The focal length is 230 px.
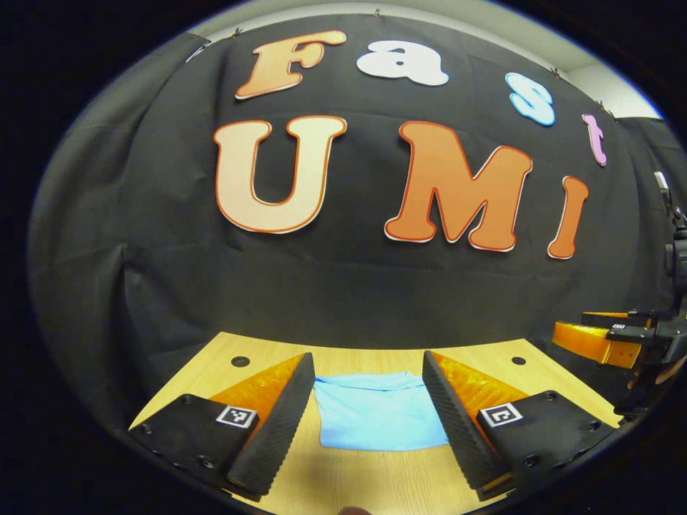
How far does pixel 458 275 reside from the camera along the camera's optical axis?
0.534 m

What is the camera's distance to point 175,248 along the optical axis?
0.546 meters

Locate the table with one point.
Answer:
(368,486)

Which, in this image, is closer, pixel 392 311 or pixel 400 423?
pixel 400 423

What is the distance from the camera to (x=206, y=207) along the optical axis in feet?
1.794

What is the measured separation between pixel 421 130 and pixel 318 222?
0.355 m

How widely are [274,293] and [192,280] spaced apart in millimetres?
271

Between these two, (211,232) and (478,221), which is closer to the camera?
(478,221)

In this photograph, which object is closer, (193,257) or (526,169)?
(526,169)

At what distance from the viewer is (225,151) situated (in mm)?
501

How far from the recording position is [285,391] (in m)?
0.096

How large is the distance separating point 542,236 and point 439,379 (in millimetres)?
647

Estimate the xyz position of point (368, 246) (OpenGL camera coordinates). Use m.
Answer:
(0.057, 0.029, -0.527)

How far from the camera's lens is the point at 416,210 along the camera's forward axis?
0.486 metres

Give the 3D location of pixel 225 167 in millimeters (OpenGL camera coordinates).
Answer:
(-320, 272, -511)

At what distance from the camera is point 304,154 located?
0.483 metres

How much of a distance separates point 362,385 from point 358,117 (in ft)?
2.449

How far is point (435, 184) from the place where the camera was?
46.6 centimetres
